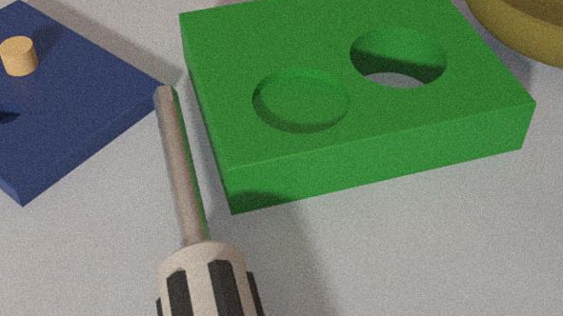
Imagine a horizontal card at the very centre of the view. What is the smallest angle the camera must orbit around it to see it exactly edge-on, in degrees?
48
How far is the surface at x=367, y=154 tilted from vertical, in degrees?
0
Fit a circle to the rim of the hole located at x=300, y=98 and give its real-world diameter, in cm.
3
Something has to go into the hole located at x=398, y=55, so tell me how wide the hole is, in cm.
4
